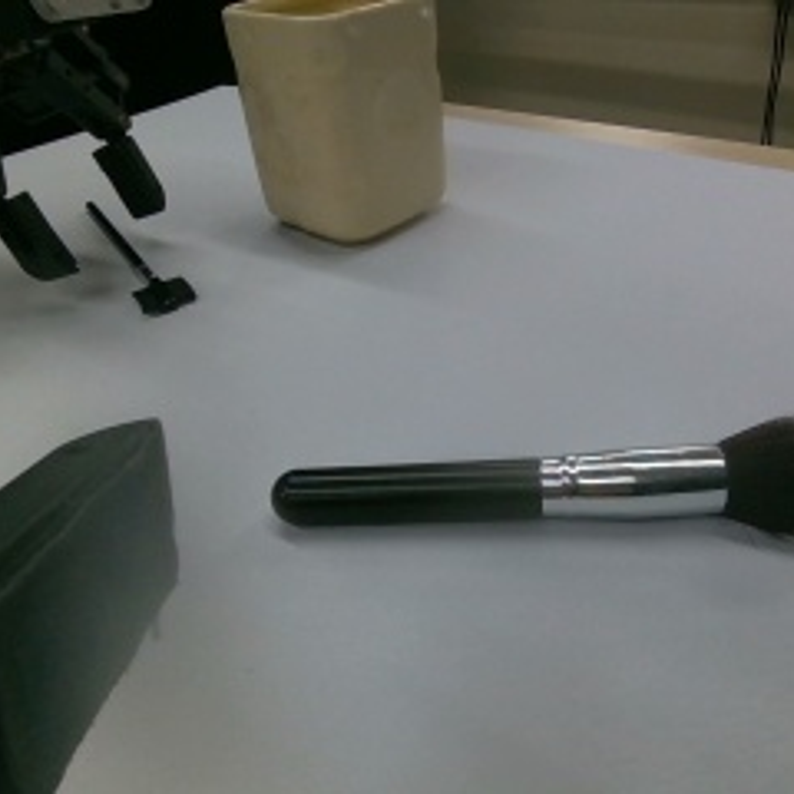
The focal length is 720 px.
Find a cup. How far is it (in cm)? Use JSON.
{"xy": [332, 57], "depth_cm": 31.0}
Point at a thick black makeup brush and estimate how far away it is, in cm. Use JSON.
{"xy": [772, 478], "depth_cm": 19.2}
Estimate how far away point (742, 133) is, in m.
1.41
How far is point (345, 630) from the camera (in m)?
0.18
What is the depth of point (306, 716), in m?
0.17
